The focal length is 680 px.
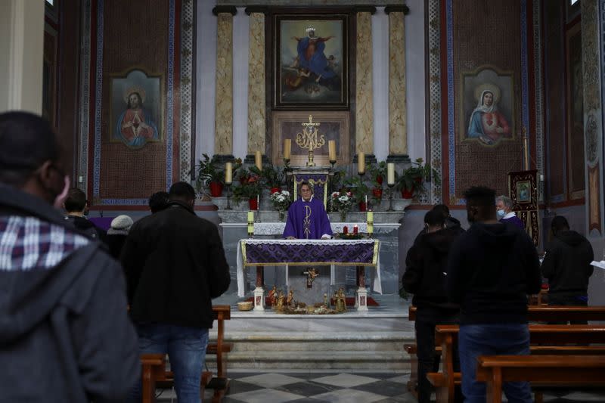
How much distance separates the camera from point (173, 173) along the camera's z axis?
14.3 m

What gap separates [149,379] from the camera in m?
4.24

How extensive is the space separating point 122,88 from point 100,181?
2003 millimetres

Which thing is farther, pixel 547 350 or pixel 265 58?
pixel 265 58

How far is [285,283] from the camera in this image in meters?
10.6

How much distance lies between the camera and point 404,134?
1430 centimetres

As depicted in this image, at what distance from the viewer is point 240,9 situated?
48.3 feet

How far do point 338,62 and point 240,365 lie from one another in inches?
331

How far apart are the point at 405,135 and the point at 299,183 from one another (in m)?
2.68

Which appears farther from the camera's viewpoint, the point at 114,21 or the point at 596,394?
the point at 114,21

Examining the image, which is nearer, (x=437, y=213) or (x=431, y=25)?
(x=437, y=213)

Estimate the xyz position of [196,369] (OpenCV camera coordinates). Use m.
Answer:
(-0.64, 1.01, 4.11)

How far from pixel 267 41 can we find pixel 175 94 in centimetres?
229

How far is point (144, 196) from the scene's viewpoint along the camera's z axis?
14188 mm

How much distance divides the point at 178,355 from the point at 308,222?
671cm

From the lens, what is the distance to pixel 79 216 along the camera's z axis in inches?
198

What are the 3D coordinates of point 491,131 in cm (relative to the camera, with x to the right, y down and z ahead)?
(393, -145, 1423)

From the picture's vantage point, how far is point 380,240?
13.4 meters

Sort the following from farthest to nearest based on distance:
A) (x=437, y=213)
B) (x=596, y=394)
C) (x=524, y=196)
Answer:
(x=524, y=196), (x=596, y=394), (x=437, y=213)

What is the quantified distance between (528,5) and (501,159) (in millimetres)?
3299

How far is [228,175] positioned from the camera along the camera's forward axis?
12.8 meters

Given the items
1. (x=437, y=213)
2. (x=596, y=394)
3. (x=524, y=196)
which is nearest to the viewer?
(x=437, y=213)

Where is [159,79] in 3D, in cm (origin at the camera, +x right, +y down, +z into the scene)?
(-303, -259, 1442)
